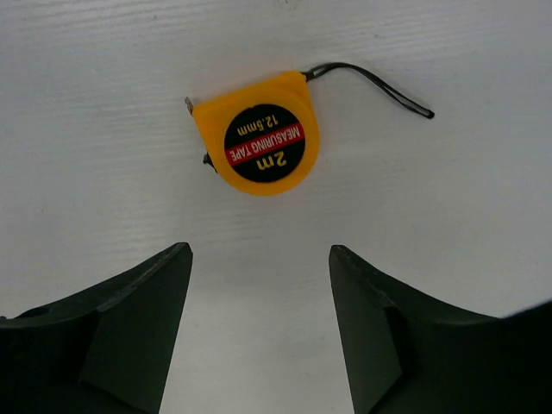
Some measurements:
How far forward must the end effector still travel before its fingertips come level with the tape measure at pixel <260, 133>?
Looks like 5.4 cm.
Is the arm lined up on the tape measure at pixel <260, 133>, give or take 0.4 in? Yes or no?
no
